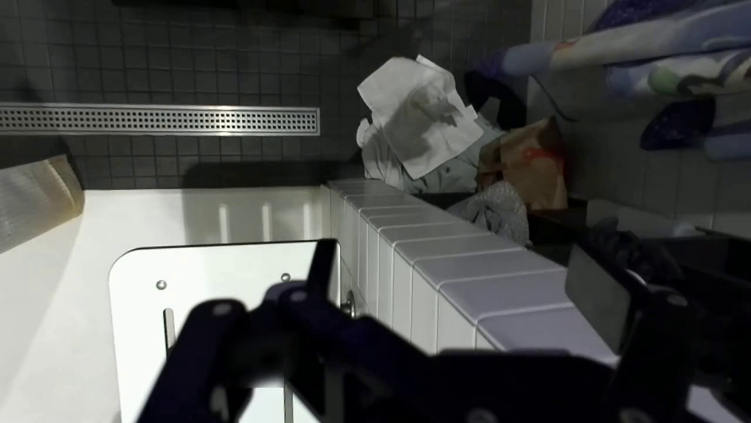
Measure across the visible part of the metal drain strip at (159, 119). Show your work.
Real size ≈ 7.1 cm
Endpoints: (159, 134), (160, 104)
Apparent size = √((160 - 159)² + (134 - 104)²) = 30 px
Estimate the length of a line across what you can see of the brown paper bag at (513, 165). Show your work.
Real size ≈ 21.0 cm
Endpoints: (478, 168), (563, 162)
Apparent size = √((563 - 478)² + (168 - 162)²) = 85 px
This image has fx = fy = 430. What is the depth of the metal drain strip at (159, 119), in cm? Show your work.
Depth = focal length × real size / apparent size = 430 × 7.1 / 30 = 101.8 cm
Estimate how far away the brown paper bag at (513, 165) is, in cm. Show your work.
Depth = focal length × real size / apparent size = 430 × 21.0 / 85 = 106.2 cm
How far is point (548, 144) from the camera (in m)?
0.97
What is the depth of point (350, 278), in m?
0.82
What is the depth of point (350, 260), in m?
0.81
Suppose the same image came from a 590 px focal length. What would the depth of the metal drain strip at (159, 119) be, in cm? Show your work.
Depth = focal length × real size / apparent size = 590 × 7.1 / 30 = 139.6 cm
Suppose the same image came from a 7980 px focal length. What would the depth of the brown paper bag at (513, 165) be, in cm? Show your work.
Depth = focal length × real size / apparent size = 7980 × 21.0 / 85 = 1971.5 cm
